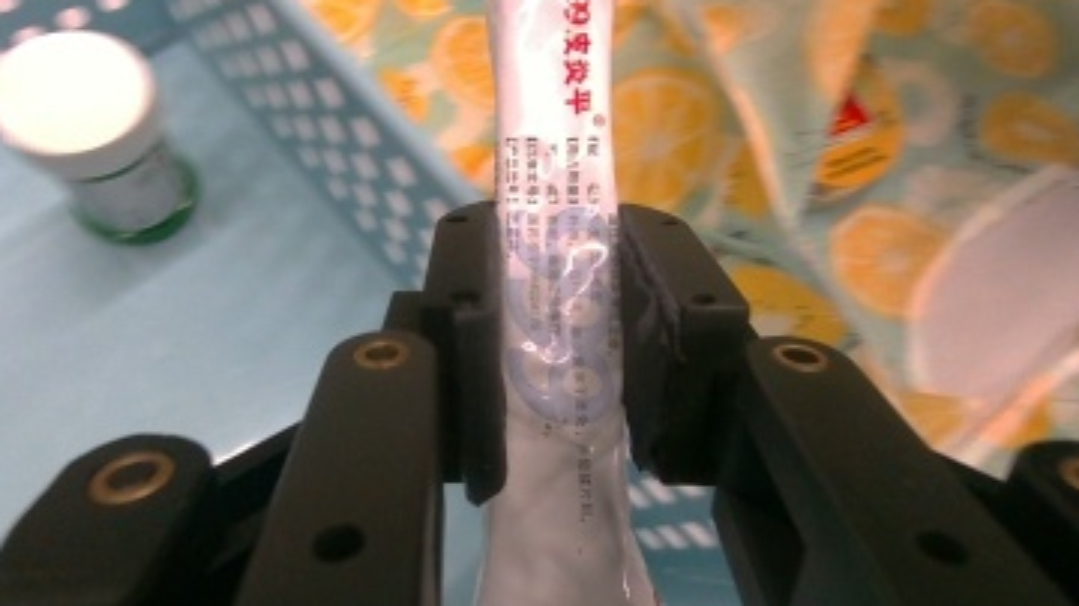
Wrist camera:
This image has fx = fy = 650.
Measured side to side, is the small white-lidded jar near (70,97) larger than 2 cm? Yep
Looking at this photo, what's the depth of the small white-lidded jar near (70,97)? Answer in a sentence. The small white-lidded jar near (70,97) sits 17.2 cm from the camera.
